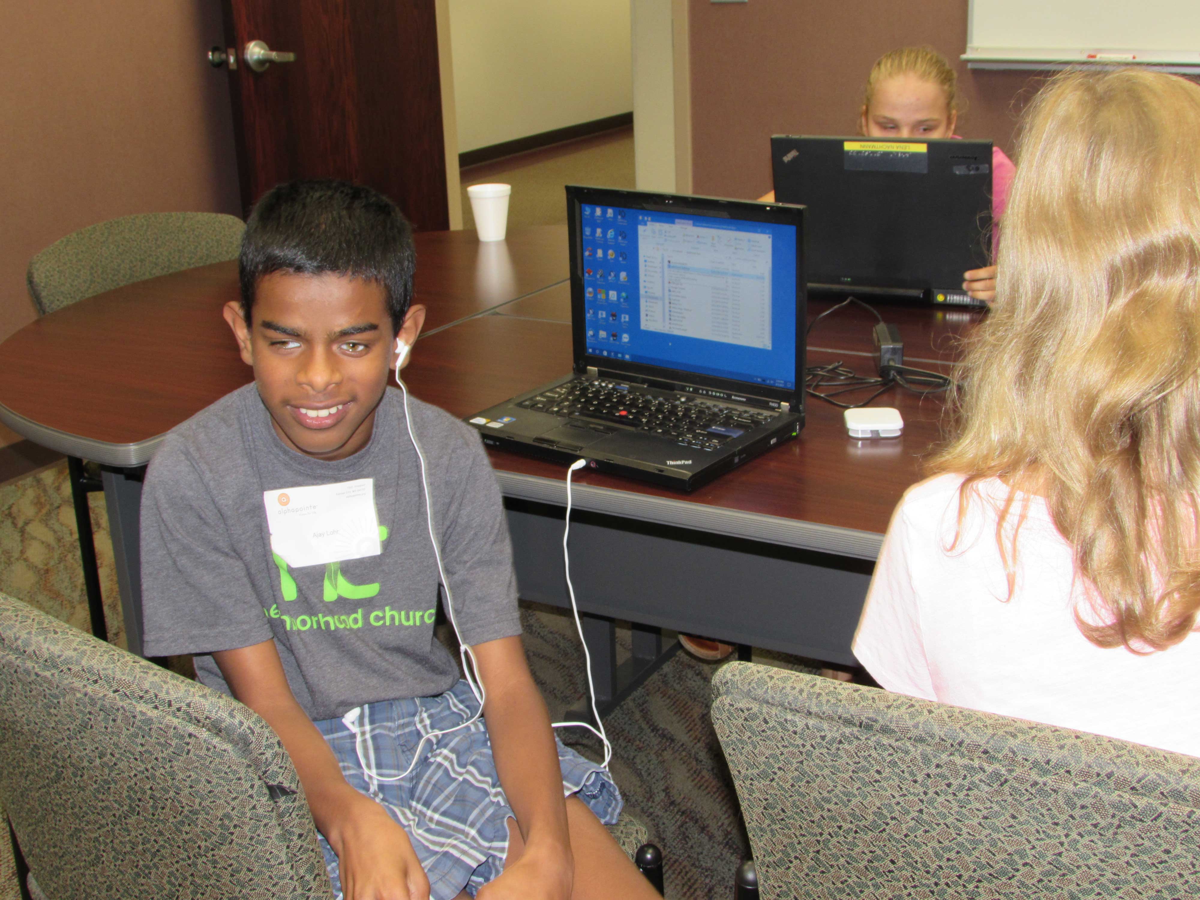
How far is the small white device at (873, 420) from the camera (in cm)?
138.5
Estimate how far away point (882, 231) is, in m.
1.806
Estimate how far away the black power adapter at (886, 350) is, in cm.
159.8
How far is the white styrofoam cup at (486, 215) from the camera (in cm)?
250.8
